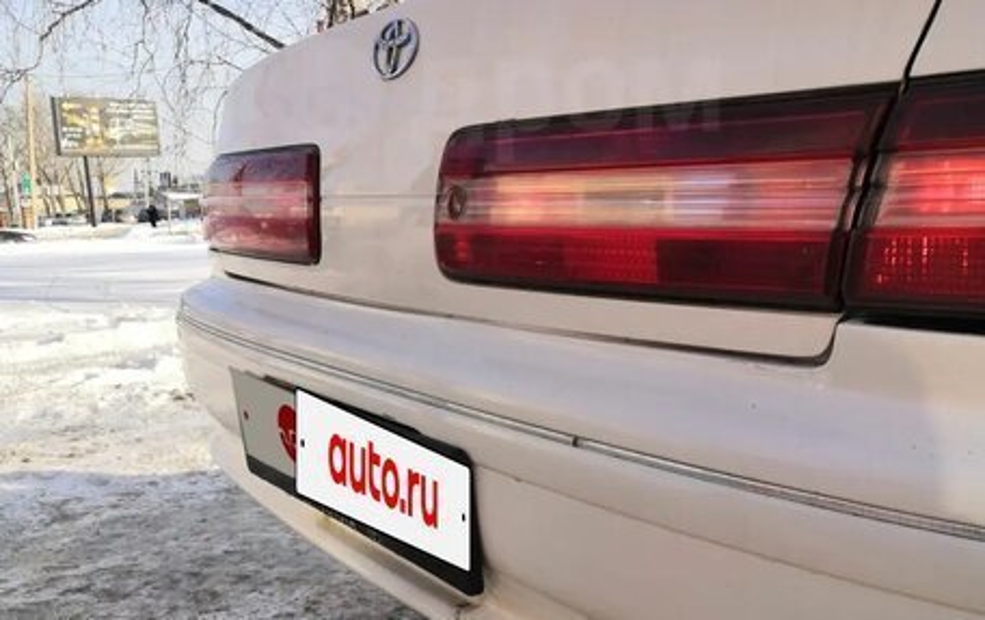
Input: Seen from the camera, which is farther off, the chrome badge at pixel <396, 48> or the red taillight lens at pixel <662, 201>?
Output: chrome badge
